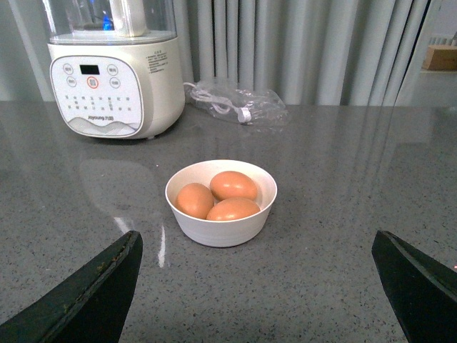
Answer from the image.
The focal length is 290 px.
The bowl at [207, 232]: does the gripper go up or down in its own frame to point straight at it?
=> down
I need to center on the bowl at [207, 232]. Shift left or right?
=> left
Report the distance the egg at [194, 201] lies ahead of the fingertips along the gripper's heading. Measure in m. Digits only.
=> 0.164
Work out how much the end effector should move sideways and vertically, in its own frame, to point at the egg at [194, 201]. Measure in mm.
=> left by 44; down by 101
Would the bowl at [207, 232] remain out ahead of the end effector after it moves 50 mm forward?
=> yes
